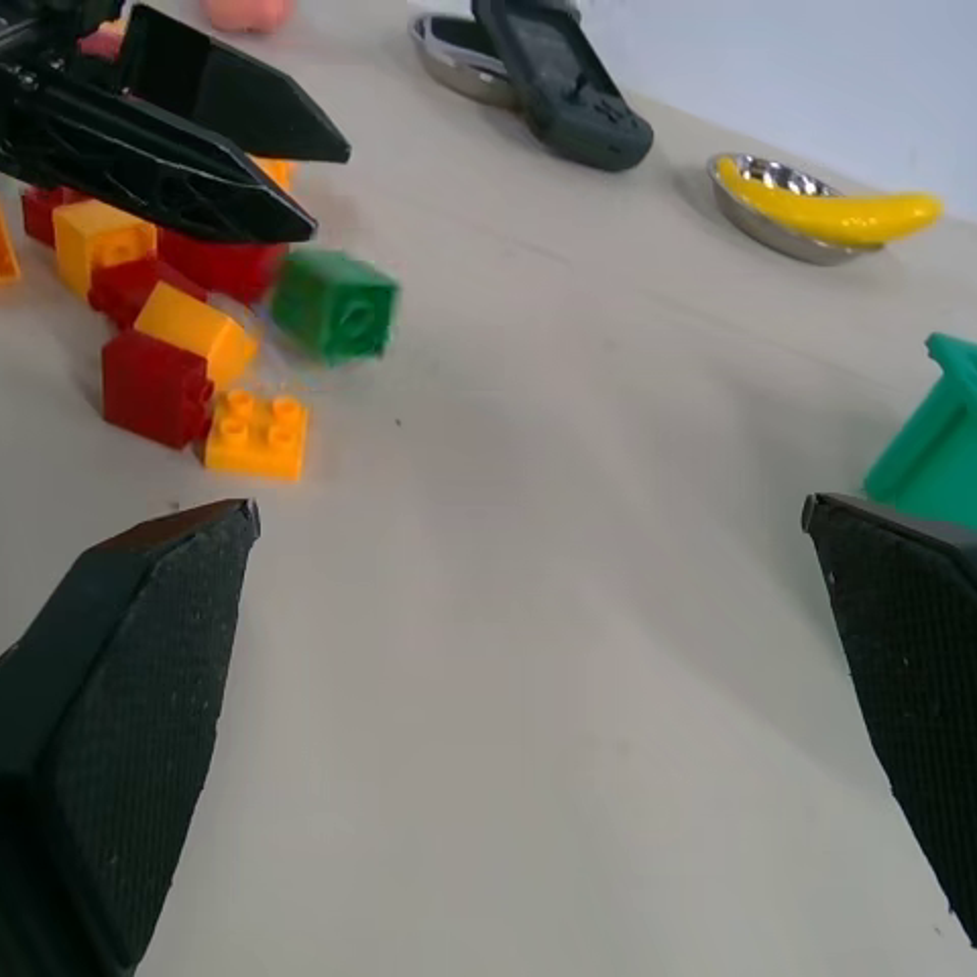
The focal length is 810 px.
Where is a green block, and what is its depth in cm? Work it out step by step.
Location: (334, 304)
Edge pixels: (321, 356), (346, 256)
Size in the image = √((346 - 321)² + (356 - 256)²) = 103 px
Real size ≈ 4.3 cm
Depth = focal length · real size / size in the image = 810 · 4.3 / 103 = 33.8 cm
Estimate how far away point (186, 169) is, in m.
0.225
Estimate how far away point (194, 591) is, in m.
0.082
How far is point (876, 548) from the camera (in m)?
0.087
